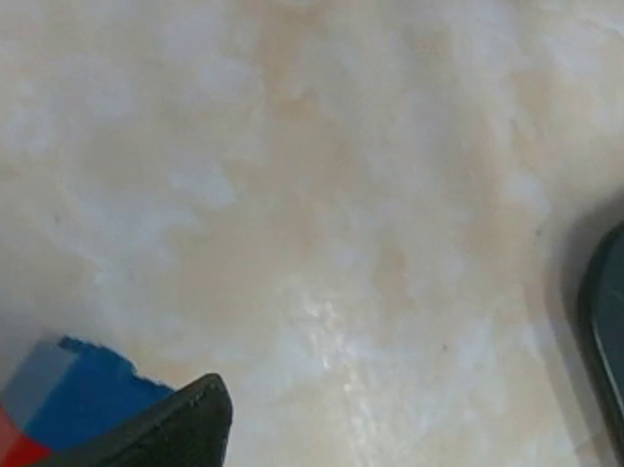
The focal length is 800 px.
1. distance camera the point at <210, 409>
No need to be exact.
14 centimetres
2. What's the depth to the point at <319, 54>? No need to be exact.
28 centimetres
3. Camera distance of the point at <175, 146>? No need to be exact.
26 centimetres
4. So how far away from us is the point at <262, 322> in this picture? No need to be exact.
26 centimetres
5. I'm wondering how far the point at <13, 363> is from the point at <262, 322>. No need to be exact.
7 centimetres
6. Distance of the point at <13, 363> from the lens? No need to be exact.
23 centimetres
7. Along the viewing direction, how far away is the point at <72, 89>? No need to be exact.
25 centimetres
